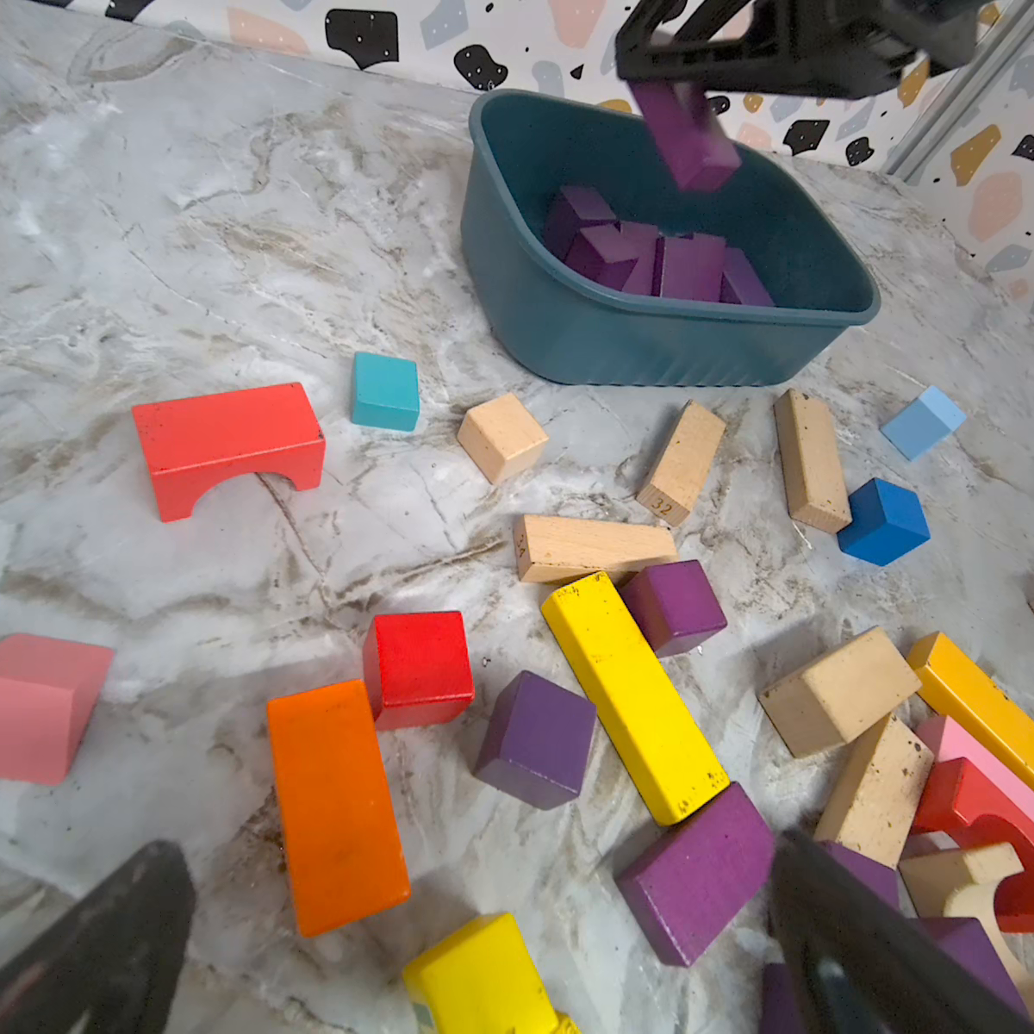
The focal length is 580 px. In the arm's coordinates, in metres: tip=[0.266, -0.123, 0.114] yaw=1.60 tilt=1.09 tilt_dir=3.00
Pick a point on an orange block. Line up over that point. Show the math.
Orange block: pixel (349, 877)
Going straight down, the gripper lands at: (399, 896)
Gap right in the image ≈ -0.013 m
Gap up in the image ≈ 0.003 m
Image right, in the arm's axes = (cos(yaw), sin(yaw)) = (cos(1.60), sin(1.60)) = (-0.029, 1.000)
Image up, in the arm's axes = (-sin(yaw), cos(yaw)) = (-1.000, -0.029)
Move = gap right × image right + gap up × image up = -0.013 × (-0.029, 1.000) + 0.003 × (-1.000, -0.029) = (-0.003, -0.013) m
Target = tip + move = (0.266, -0.123) + (-0.003, -0.013) = (0.263, -0.136) m
Length of the move = √((-0.003)² + (-0.013)²) = 0.013 m
Lined up before moving (within 0.02 m)? 0.013 < 0.02, so yes
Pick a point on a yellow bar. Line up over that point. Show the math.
Yellow bar: pixel (676, 773)
Going straight down, the gripper lands at: (399, 896)
Gap right in the image ≈ 0.101 m
Gap up in the image ≈ 0.038 m
Image right, in the arm's axes = (cos(yaw), sin(yaw)) = (cos(1.60), sin(1.60)) = (-0.029, 1.000)
Image up, in the arm's axes = (-sin(yaw), cos(yaw)) = (-1.000, -0.029)
Move = gap right × image right + gap up × image up = 0.101 × (-0.029, 1.000) + 0.038 × (-1.000, -0.029) = (-0.041, 0.100) m
Target = tip + move = (0.266, -0.123) + (-0.041, 0.100) = (0.225, -0.023) m
Length of the move = √((-0.041)² + 0.100²) = 0.108 m
Lined up before moving (within 0.02 m)? 0.108 ≥ 0.02, so no
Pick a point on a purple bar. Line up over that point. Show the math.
Purple bar: pixel (688, 885)
Going straight down, the gripper lands at: (399, 896)
Gap right in the image ≈ 0.099 m
Gap up in the image ≈ 0.005 m
Image right, in the arm's axes = (cos(yaw), sin(yaw)) = (cos(1.60), sin(1.60)) = (-0.029, 1.000)
Image up, in the arm's axes = (-sin(yaw), cos(yaw)) = (-1.000, -0.029)
Move = gap right × image right + gap up × image up = 0.099 × (-0.029, 1.000) + 0.005 × (-1.000, -0.029) = (-0.008, 0.099) m
Target = tip + move = (0.266, -0.123) + (-0.008, 0.099) = (0.258, -0.024) m
Length of the move = √((-0.008)² + 0.099²) = 0.099 m
Lined up before moving (within 0.02 m)? 0.099 ≥ 0.02, so no
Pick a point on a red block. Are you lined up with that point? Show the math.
Red block: pixel (211, 439)
Going straight down, the gripper lands at: (399, 896)
Gap right in the image ≈ -0.073 m
Gap up in the image ≈ 0.122 m
Image right, in the arm's axes = (cos(yaw), sin(yaw)) = (cos(1.60), sin(1.60)) = (-0.029, 1.000)
Image up, in the arm's axes = (-sin(yaw), cos(yaw)) = (-1.000, -0.029)
Move = gap right × image right + gap up × image up = -0.073 × (-0.029, 1.000) + 0.122 × (-1.000, -0.029) = (-0.120, -0.077) m
Target = tip + move = (0.266, -0.123) + (-0.120, -0.077) = (0.146, -0.200) m
Length of the move = √((-0.120)² + (-0.077)²) = 0.143 m
Lined up (within 0.02 m)? 0.143 ≥ 0.02, so no
